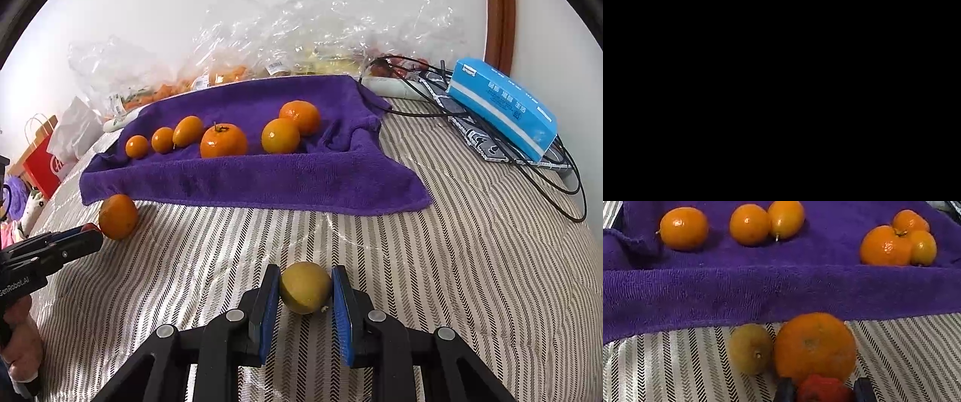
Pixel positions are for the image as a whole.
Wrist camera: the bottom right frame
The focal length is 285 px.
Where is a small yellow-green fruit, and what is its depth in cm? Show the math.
Pixel: (750, 348)
Endpoints: (750, 324), (750, 376)
Size in pixels = 376 − 324 = 52 px
True size ≈ 2.6 cm
Depth = focal length × true size ÷ size in pixels = 285 × 2.6 ÷ 52 = 14.2 cm
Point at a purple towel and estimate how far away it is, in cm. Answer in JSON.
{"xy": [760, 274], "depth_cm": 14.6}
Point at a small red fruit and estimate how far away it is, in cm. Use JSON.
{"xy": [824, 401], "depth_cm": 10.6}
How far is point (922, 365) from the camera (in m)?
0.18
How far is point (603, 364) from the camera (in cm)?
11.7
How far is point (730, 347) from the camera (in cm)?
13.5
